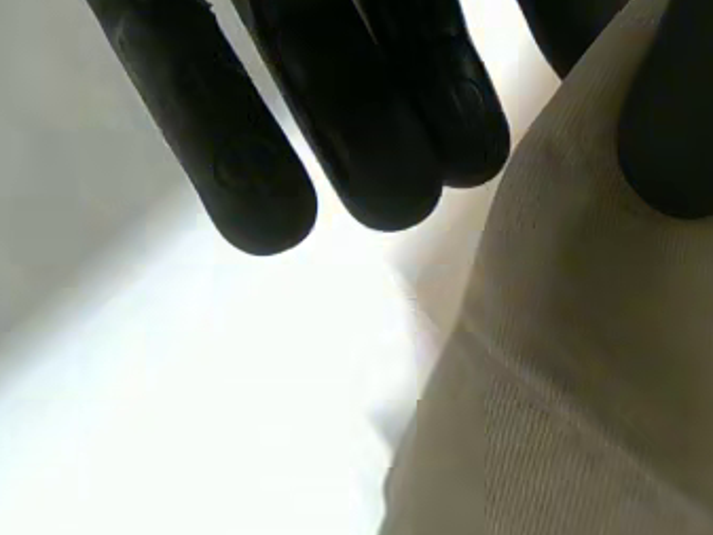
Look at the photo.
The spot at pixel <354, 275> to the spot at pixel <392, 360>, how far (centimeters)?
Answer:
7.5 cm.
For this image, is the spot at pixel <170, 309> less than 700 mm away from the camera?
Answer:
Yes.
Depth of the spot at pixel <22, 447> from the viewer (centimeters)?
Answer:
48.6 cm.
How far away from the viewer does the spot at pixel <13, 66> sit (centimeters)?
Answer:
62.5 cm.
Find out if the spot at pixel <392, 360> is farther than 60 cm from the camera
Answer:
No.
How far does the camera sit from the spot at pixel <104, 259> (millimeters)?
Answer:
668 mm.
